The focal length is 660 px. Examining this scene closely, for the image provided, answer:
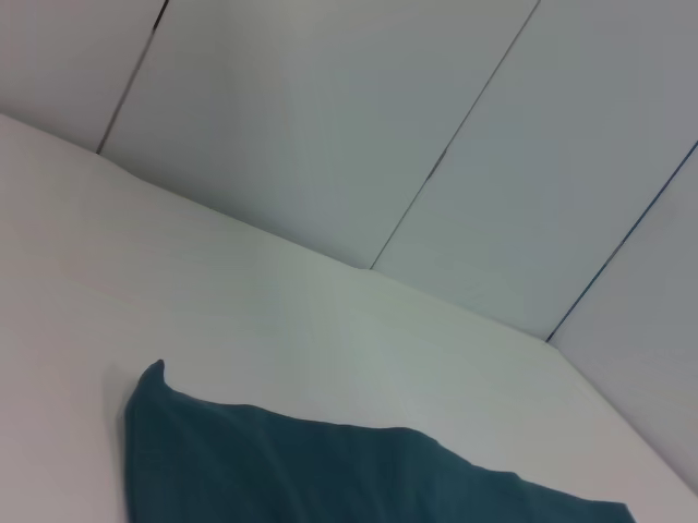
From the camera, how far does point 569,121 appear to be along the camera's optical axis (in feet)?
3.037

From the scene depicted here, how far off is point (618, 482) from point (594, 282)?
1.346ft

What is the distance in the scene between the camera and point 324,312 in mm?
736

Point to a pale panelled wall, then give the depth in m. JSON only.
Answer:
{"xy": [382, 131], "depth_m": 0.853}

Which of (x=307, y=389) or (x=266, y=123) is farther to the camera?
(x=266, y=123)

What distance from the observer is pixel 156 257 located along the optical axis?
24.94 inches

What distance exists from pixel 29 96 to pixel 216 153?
20.8cm

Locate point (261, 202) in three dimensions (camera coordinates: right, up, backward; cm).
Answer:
(-10.4, 8.2, -85.7)

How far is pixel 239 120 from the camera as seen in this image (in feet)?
2.613

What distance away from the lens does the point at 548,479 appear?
0.665 meters

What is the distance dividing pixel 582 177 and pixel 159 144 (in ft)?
1.973

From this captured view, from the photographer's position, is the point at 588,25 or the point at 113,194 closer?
the point at 113,194

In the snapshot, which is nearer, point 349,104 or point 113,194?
point 113,194

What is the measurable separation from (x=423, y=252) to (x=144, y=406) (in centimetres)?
61.1

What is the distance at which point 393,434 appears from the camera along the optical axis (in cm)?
55.5

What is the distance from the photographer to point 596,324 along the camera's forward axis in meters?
1.070

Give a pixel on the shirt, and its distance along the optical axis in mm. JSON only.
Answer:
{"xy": [328, 479], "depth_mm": 456}

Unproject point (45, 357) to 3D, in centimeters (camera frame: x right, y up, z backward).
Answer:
(-18.9, -5.9, -42.8)

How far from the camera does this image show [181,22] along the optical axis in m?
0.724
